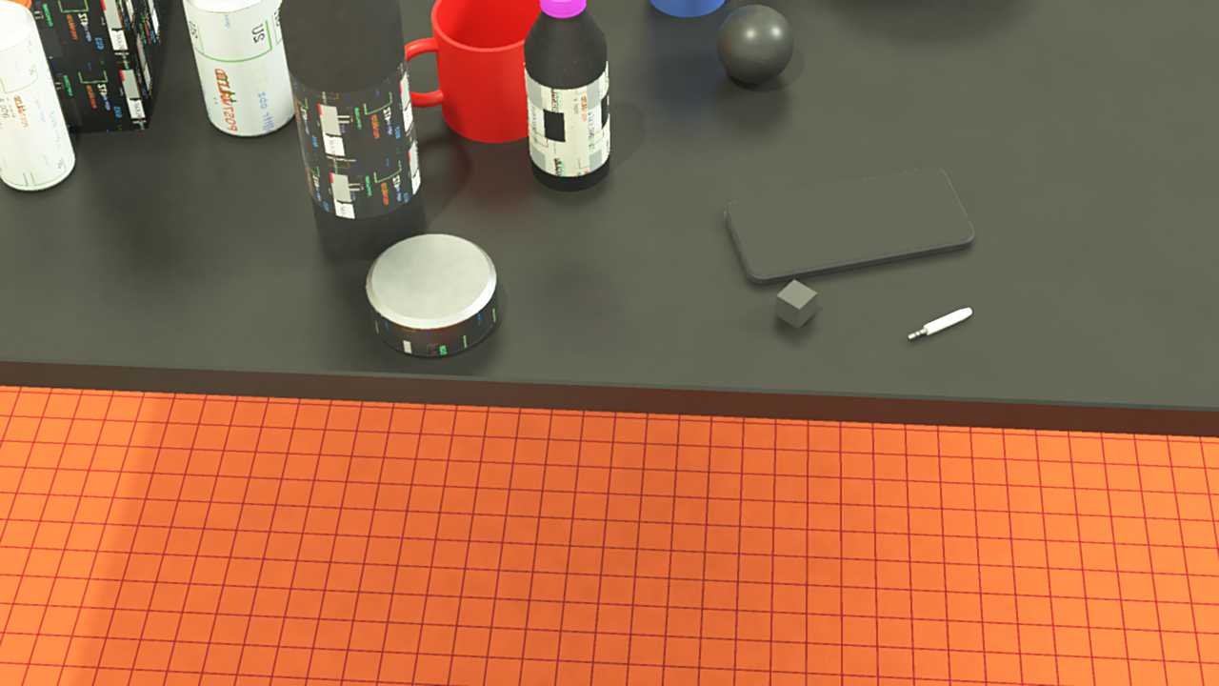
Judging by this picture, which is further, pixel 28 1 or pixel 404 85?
pixel 28 1

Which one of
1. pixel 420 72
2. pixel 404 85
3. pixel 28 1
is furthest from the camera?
pixel 28 1

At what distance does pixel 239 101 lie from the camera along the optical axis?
1424 mm

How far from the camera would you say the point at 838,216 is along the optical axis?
137.6 centimetres

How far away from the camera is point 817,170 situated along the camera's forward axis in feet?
4.655

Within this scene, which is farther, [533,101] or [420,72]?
[420,72]

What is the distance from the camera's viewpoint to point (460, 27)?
57.27 inches

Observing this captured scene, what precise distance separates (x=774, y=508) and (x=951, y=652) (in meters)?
0.238

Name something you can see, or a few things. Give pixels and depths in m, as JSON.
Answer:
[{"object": "ball", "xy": [755, 44], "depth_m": 1.440}]

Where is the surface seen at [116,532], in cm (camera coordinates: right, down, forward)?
(-50.2, 19.3, 204.1)

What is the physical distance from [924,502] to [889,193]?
2.359ft

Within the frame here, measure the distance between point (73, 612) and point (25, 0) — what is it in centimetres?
99.1

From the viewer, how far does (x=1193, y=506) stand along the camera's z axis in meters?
2.035

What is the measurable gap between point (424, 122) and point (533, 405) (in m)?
0.266

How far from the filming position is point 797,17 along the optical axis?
153.2 cm

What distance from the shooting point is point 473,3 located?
1.447m

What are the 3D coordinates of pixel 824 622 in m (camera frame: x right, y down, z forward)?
(0.209, 0.272, 1.950)

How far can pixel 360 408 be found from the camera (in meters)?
2.144
